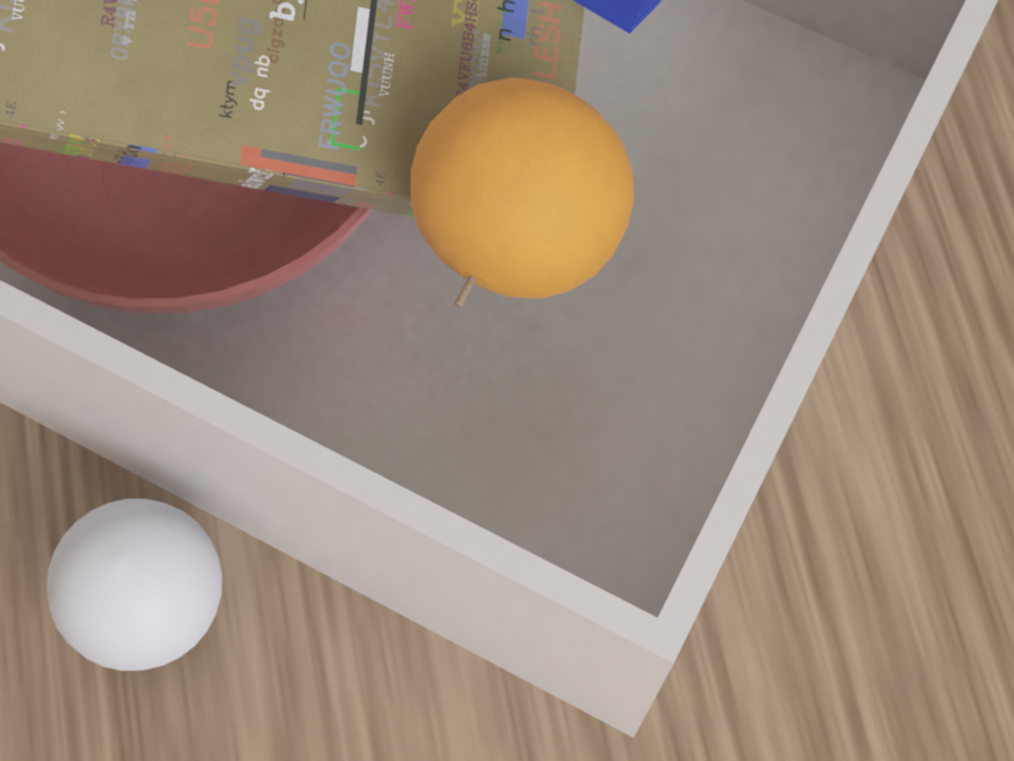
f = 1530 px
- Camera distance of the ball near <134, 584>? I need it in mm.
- It's 484 mm away.
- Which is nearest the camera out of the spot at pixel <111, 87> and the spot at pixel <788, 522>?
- I'd say the spot at pixel <111, 87>.
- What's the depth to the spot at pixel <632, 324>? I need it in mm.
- The camera is 578 mm from the spot at pixel <632, 324>.
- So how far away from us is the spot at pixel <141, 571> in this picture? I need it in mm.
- Around 485 mm.
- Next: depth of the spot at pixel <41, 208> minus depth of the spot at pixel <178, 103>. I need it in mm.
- By about 98 mm.
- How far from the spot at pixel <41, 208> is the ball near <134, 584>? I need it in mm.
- 168 mm
